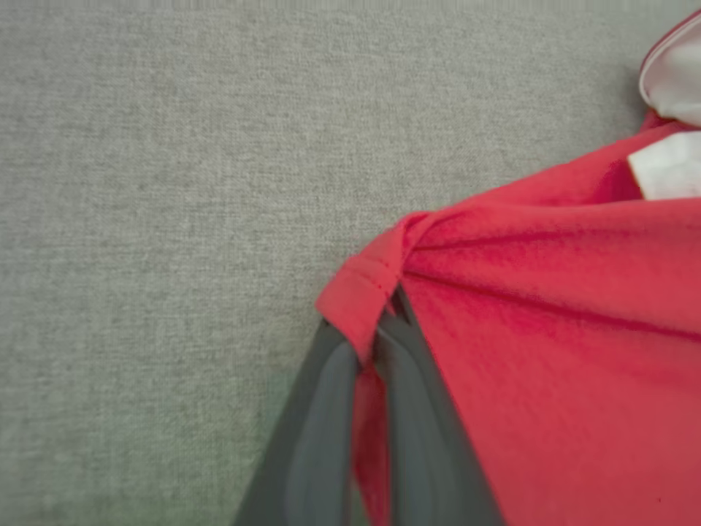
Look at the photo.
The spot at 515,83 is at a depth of 15.4 centimetres.
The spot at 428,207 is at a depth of 12.4 centimetres.
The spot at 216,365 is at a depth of 9.7 centimetres.
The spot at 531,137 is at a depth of 14.4 centimetres.
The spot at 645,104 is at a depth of 16.9 centimetres.
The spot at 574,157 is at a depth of 14.5 centimetres.
